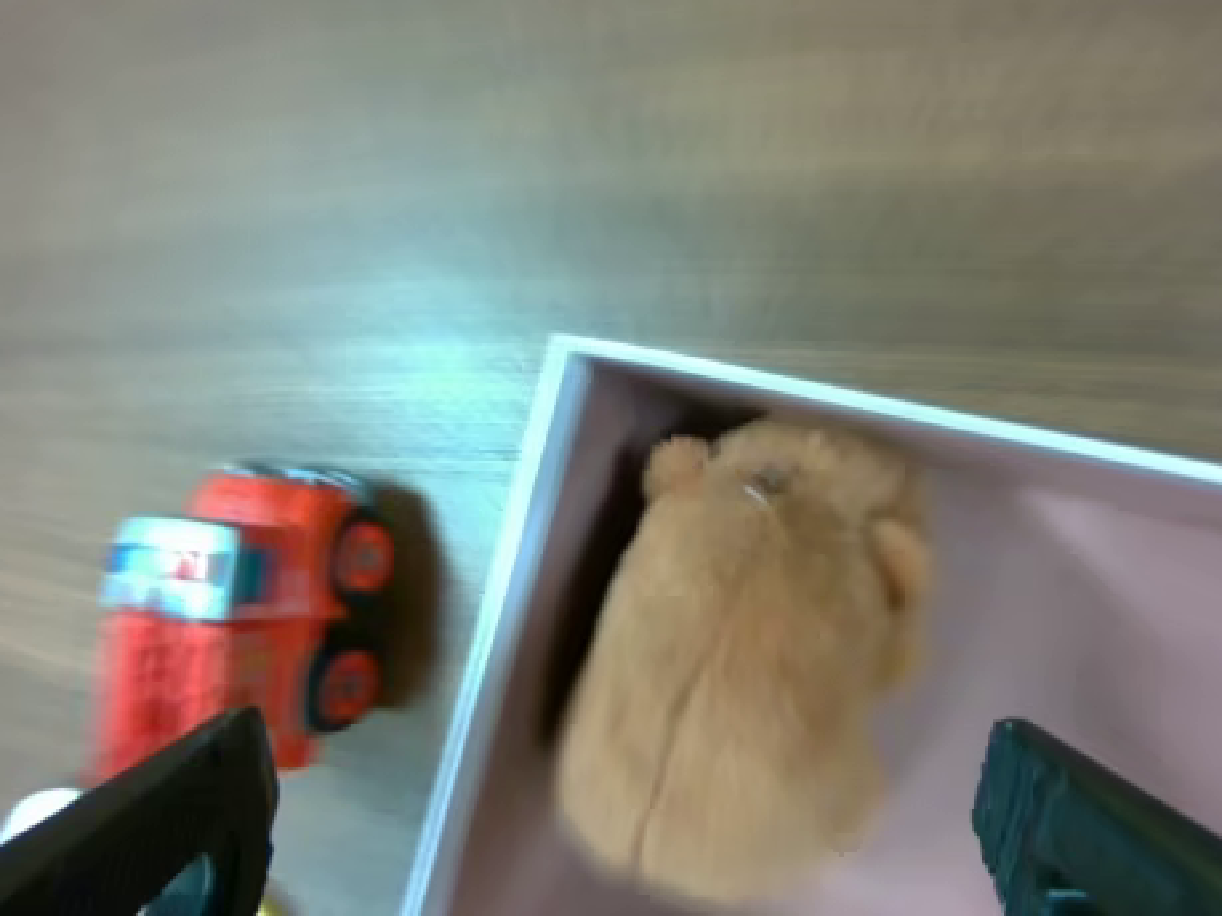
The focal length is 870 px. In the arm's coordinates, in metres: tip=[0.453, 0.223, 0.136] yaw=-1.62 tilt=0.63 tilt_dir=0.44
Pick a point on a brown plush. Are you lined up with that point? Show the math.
Brown plush: at (717, 773)
Spot straight below the gripper: (754, 673)
Gap right in the picture ~ -0.007 m
Gap up in the picture ~ -0.018 m
Picture right, in the arm's axes = (cos(yaw), sin(yaw)) = (cos(-1.62), sin(-1.62)) = (-0.049, -0.999)
Picture up, in the arm's axes = (-sin(yaw), cos(yaw)) = (0.999, -0.049)
Move = gap right * picture right + gap up * picture up = -0.007 * (-0.049, -0.999) + (-0.018) * (0.999, -0.049) = (-0.018, 0.008) m
Target = tip + move = (0.453, 0.223) + (-0.018, 0.008) = (0.435, 0.231) m
Length of the move = sqrt((-0.018)**2 + 0.008**2) = 0.01970 m
Lined up (within 0.02 m)? 0.01970 < 0.02, so yes
